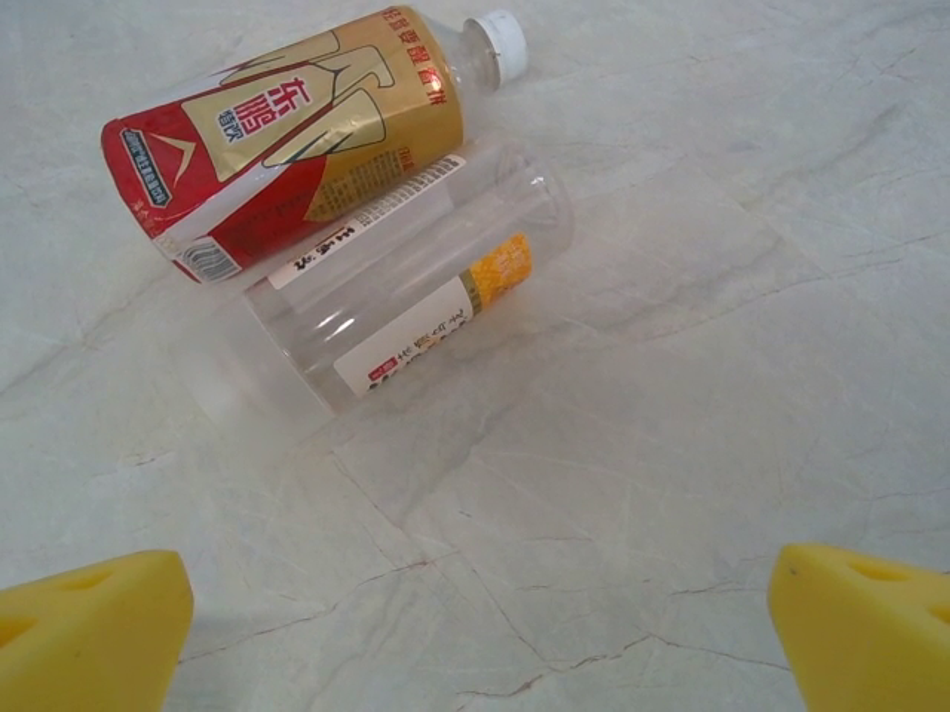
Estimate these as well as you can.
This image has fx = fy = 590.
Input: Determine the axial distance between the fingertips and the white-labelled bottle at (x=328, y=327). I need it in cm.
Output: 11.7
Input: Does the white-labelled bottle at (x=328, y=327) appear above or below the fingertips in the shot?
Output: Above
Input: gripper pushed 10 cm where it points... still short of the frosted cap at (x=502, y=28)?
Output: Yes
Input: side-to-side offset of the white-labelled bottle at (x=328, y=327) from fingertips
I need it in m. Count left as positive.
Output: 0.050
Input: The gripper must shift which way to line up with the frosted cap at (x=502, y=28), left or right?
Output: right
